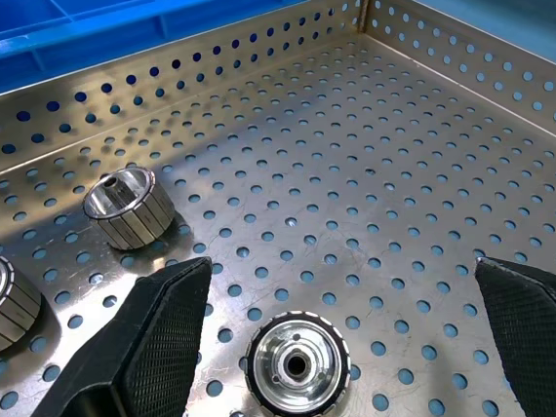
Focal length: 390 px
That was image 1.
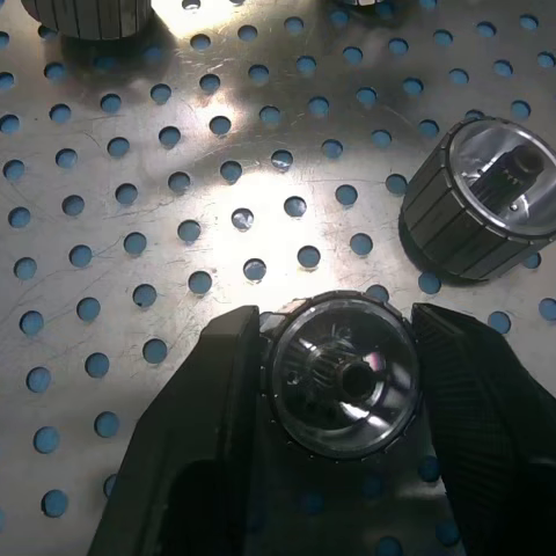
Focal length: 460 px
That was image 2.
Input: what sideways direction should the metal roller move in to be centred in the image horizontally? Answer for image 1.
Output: right
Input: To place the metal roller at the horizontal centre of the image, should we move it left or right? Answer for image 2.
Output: left
